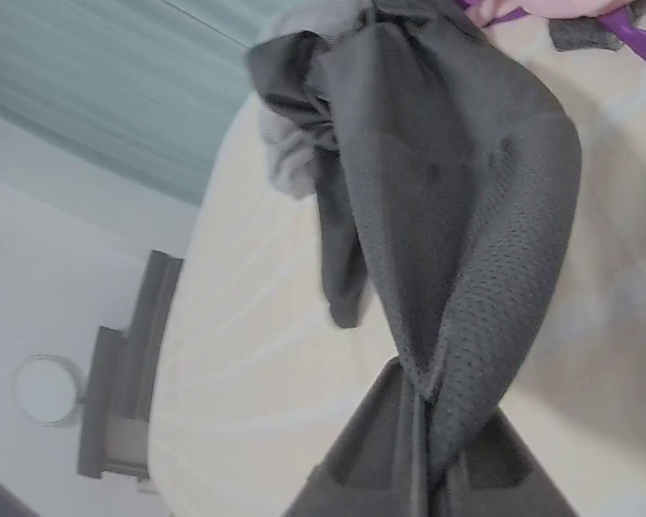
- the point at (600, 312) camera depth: 104 millimeters.
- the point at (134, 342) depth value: 2368 millimeters.
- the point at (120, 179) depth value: 2571 millimeters.
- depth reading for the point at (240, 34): 1413 millimeters.
